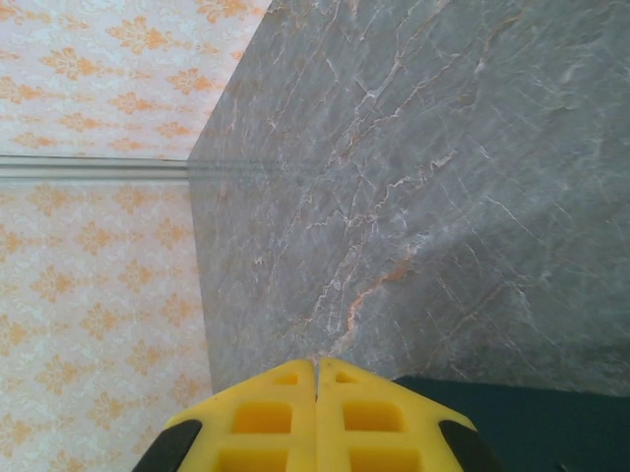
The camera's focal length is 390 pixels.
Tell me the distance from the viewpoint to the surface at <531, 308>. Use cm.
15.0 centimeters
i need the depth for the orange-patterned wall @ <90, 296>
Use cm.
63.6 centimeters
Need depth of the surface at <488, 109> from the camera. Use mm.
161 millimeters
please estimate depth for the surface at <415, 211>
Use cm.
20.1 centimeters
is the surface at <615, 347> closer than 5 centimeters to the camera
No
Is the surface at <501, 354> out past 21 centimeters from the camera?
No
